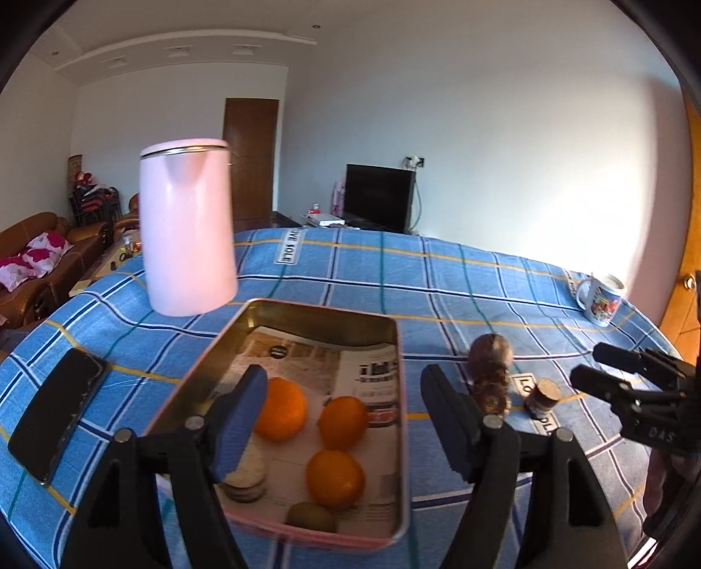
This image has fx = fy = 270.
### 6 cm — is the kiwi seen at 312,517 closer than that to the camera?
No.

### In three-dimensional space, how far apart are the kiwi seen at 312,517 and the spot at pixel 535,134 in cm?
160.7

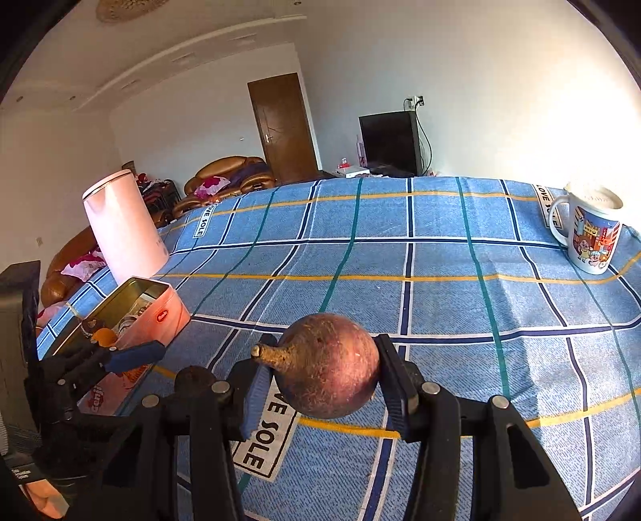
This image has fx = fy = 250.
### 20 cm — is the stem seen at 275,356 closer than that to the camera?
Yes.

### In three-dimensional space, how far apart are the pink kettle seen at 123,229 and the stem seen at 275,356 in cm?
44.1

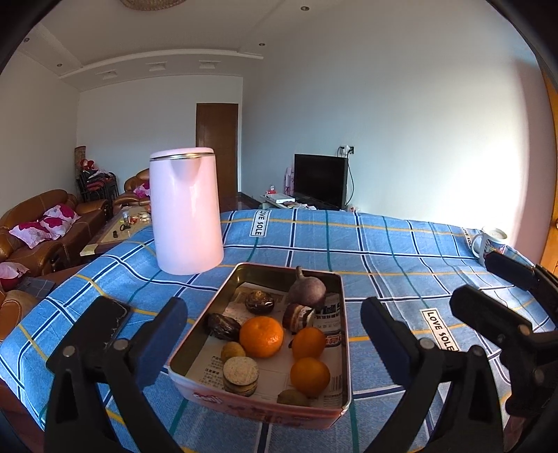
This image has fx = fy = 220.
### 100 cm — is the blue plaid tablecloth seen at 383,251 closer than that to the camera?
Yes.

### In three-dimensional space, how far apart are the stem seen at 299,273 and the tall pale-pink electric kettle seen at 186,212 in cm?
20.4

